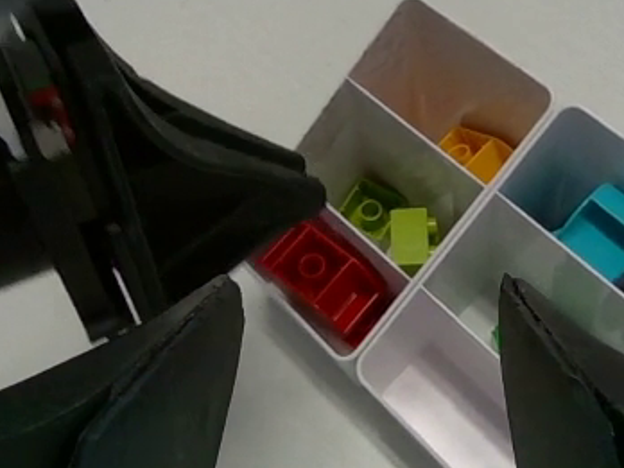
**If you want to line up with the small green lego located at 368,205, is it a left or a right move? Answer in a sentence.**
The small green lego located at 368,205 is positioned to the gripper's left.

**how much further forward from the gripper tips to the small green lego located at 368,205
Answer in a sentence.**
For the fingertips to be even with the small green lego located at 368,205, the arm must advance 0.19 metres.

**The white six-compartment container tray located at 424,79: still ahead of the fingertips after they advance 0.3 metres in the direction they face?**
No

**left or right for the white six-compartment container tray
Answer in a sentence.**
Measured against the claw, the white six-compartment container tray lies right.

